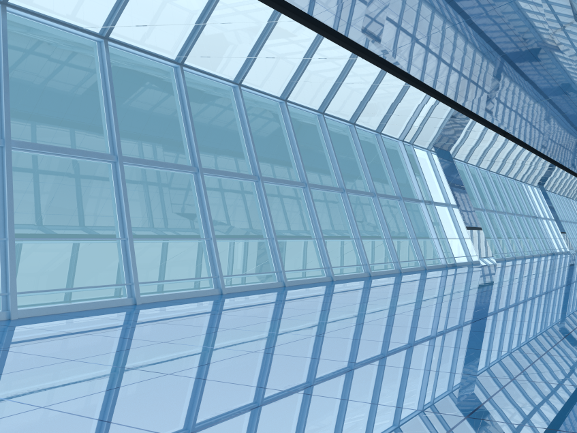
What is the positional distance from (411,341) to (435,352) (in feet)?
1.90

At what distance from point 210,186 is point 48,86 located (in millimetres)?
21643

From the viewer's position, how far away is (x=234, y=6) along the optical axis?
679 centimetres

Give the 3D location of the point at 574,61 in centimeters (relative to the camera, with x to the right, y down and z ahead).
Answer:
(539, -283, 1049)

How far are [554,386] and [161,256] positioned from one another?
4689 cm

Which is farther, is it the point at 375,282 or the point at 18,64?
the point at 18,64

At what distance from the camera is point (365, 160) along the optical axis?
18261 mm

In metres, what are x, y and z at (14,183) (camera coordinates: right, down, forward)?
(-25.77, -3.11, 55.58)

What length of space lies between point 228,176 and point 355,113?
5.00 m

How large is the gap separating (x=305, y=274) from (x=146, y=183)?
18133 millimetres

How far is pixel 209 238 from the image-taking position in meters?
11.1

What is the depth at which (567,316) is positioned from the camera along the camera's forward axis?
7092 millimetres

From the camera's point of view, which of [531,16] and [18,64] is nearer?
[531,16]

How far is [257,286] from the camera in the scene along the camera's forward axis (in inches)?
468

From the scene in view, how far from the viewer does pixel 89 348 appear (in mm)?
5407

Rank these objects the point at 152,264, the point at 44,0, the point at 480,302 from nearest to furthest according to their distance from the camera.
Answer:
the point at 44,0
the point at 480,302
the point at 152,264

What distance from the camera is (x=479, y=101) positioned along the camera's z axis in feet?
39.2

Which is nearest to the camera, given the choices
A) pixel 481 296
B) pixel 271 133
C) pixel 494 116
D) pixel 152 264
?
pixel 481 296

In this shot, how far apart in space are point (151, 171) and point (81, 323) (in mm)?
44705

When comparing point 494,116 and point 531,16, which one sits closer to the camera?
point 531,16

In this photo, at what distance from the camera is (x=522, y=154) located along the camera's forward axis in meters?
20.1

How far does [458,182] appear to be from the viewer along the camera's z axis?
22595 millimetres

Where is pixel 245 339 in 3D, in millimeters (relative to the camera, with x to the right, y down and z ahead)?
(-394, 1068, 5803)
